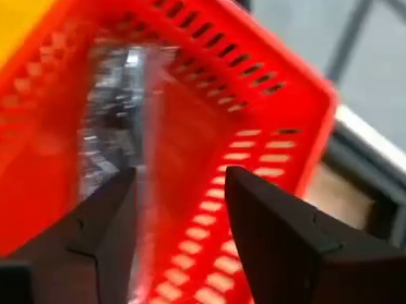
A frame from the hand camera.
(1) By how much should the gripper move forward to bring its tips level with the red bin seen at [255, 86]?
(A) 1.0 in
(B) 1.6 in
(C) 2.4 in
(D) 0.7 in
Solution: (C) 2.4 in
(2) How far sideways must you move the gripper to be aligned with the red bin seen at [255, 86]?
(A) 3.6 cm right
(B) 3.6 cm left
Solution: (A) 3.6 cm right
